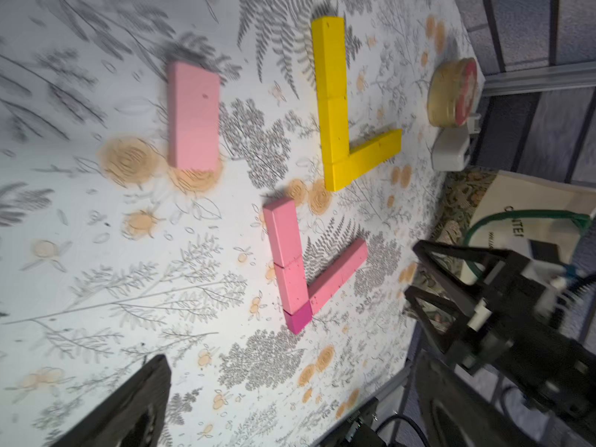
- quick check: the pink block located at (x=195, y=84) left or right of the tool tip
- left
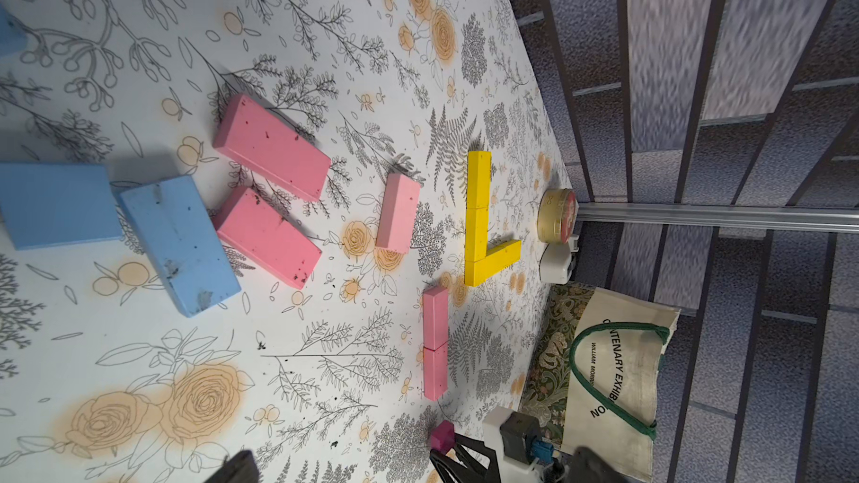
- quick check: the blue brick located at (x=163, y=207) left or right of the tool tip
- left
